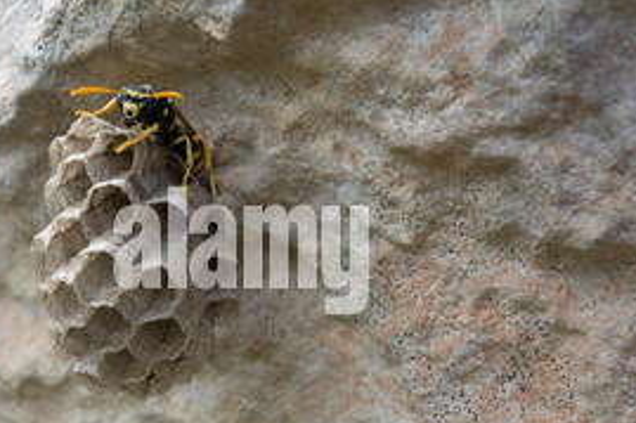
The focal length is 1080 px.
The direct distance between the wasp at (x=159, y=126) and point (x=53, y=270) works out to 21mm.
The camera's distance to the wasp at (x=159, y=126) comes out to 124mm.
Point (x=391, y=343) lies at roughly 131mm from the camera.
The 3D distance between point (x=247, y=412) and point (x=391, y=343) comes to 23mm.
